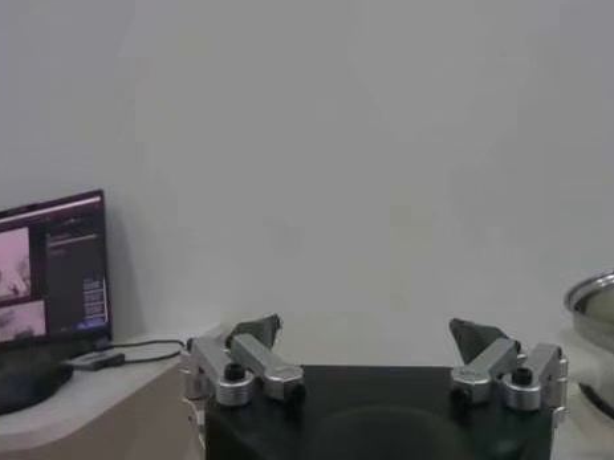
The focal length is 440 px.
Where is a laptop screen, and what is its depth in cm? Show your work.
Pixel: (17, 267)
Edges: (7, 209), (29, 346)
Apparent size = sqrt((29 - 7)^2 + (346 - 209)^2) = 139 px
Real size ≈ 24.9 cm
Distance = focal length * real size / apparent size = 440 * 24.9 / 139 = 78.8 cm
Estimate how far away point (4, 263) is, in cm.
76.9
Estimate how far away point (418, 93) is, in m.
0.666
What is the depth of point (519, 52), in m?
0.635
